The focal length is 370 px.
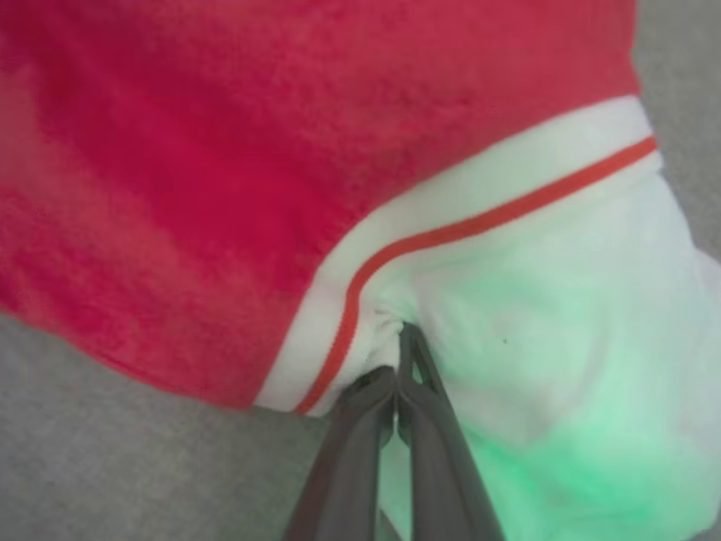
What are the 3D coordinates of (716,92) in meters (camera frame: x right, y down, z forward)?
(0.145, -0.074, 0.140)

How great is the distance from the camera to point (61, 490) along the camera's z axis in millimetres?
95

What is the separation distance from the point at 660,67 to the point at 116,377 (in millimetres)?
212

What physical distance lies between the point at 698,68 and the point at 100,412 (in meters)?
0.24

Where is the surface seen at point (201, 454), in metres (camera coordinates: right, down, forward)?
(-0.042, 0.049, 0.098)

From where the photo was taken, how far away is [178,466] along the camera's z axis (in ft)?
0.32

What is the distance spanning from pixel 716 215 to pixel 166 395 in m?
0.19

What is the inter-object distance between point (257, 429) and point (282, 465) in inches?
0.46

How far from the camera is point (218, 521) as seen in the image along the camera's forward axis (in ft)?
0.31

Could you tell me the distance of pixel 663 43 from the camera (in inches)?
5.49

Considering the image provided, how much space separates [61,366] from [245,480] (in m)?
0.06

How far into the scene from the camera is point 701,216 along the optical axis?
12.4 centimetres

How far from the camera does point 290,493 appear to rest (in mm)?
97

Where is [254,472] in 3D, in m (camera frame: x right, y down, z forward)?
(-0.028, 0.054, 0.097)

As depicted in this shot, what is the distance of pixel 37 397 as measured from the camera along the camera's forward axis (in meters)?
0.10

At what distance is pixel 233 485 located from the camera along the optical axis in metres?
0.10

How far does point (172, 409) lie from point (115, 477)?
23 mm

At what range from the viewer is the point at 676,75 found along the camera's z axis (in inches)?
5.39
